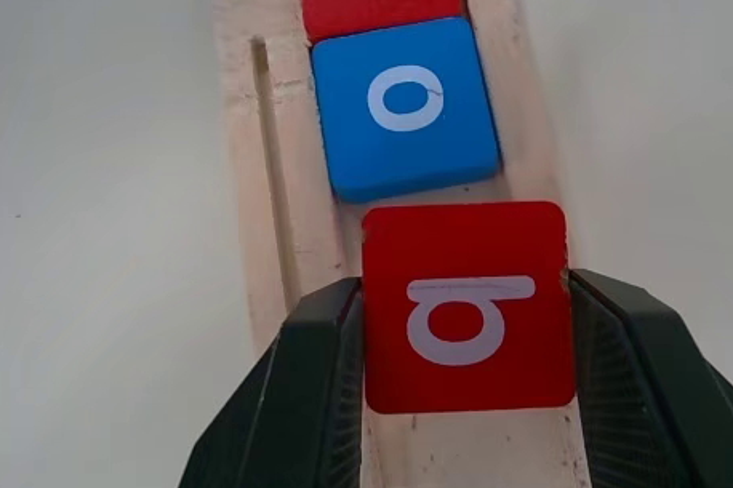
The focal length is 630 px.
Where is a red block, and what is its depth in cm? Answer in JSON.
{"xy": [463, 282], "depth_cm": 9.7}
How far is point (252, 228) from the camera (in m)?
0.12
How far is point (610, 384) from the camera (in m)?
0.08
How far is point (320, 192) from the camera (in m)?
0.12
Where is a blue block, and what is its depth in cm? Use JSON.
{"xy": [405, 116], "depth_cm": 12.1}
